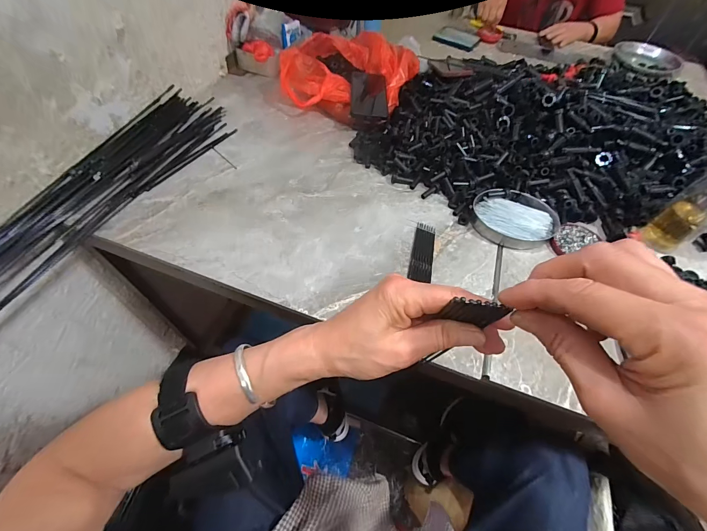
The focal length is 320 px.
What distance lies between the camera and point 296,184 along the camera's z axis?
55.6 centimetres

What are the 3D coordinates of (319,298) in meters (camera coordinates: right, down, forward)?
(-0.047, 0.045, 0.433)

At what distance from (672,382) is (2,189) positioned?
2.294ft

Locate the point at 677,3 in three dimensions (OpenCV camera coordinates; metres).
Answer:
(1.395, -1.129, 1.361)

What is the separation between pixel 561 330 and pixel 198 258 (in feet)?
1.454

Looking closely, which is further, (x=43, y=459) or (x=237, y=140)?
(x=237, y=140)

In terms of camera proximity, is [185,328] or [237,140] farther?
[185,328]

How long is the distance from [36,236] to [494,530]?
75.8cm

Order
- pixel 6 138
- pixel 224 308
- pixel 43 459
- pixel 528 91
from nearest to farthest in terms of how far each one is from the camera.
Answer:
1. pixel 43 459
2. pixel 6 138
3. pixel 528 91
4. pixel 224 308

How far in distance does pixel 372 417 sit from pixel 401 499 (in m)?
0.230

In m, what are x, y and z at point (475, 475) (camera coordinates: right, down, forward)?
(0.208, 0.360, 0.541)

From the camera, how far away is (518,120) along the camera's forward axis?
23.90 inches

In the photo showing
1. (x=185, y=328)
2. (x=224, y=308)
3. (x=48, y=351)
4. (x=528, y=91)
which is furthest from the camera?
(x=224, y=308)

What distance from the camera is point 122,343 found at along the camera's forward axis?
721 millimetres

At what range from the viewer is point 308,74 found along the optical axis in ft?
2.090

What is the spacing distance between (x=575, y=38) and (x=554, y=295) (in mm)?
1247

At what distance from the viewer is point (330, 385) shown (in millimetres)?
852

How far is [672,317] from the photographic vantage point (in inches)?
4.88

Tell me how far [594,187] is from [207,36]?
0.809 m

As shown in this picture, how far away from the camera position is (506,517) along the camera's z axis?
16.49 inches

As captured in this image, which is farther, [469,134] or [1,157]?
[469,134]

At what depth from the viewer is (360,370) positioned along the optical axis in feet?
0.743

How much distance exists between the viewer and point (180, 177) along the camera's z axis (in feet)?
1.783
